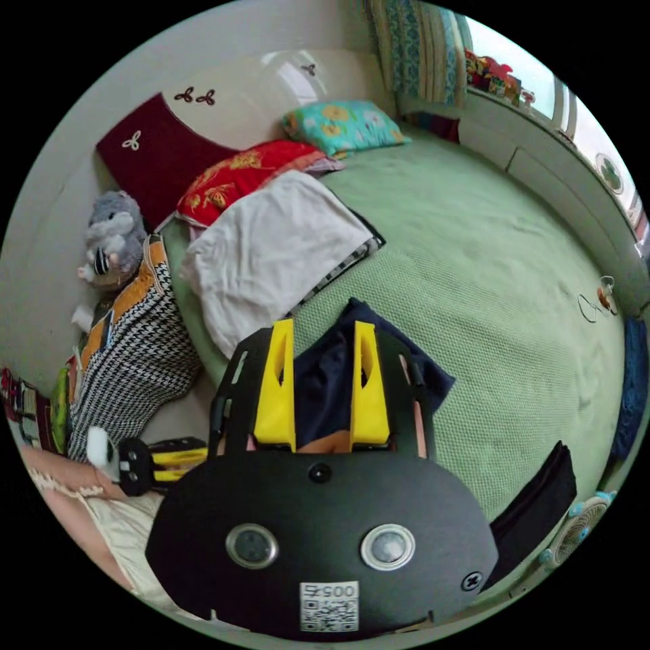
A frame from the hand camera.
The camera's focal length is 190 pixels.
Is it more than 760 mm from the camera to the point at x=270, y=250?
no
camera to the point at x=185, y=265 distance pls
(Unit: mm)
approx. 347 mm
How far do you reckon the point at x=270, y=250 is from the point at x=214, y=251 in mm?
approx. 128 mm
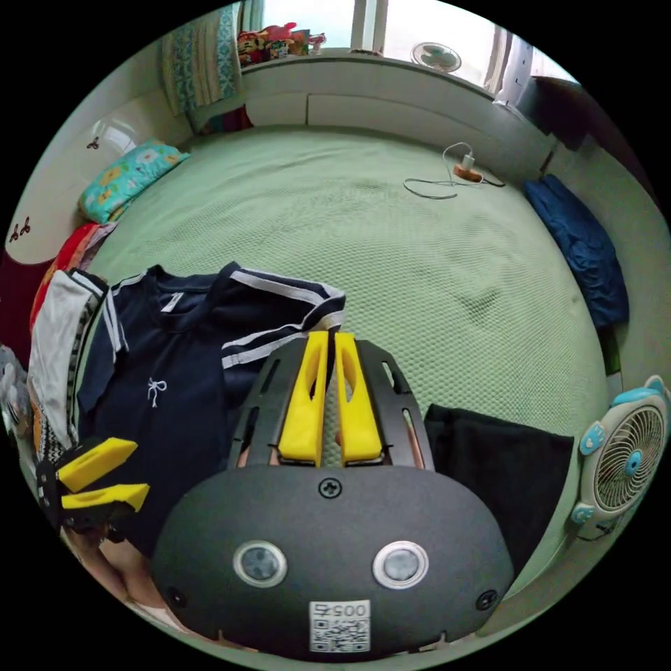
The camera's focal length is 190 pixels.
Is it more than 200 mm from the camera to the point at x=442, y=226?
yes
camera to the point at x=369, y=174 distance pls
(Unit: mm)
approx. 391 mm
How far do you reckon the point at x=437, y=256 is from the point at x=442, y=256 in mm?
approx. 11 mm
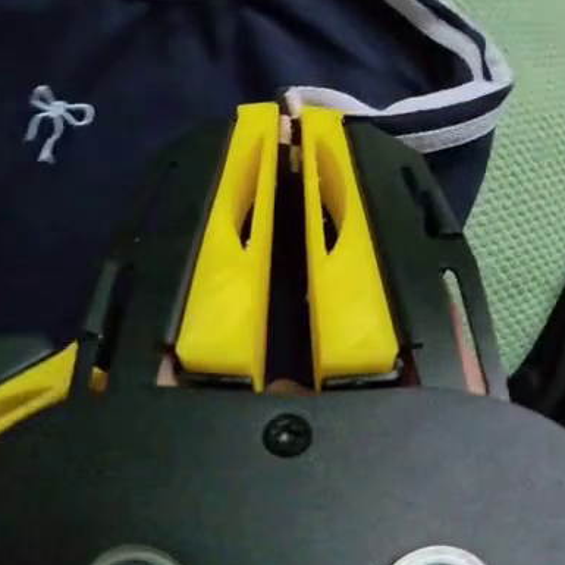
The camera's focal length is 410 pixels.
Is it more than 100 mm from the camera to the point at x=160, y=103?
yes
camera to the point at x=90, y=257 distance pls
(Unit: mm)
approx. 200 mm
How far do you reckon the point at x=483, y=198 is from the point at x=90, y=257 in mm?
approx. 218 mm
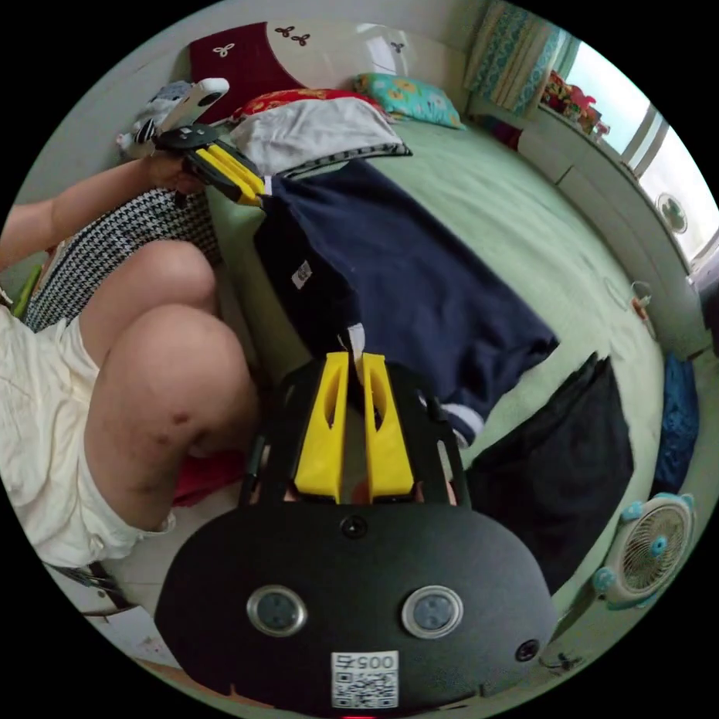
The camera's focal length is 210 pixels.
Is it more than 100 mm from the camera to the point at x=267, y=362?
yes
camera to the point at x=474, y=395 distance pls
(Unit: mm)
approx. 212 mm
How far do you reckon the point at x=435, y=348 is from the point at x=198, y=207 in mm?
approx. 866 mm
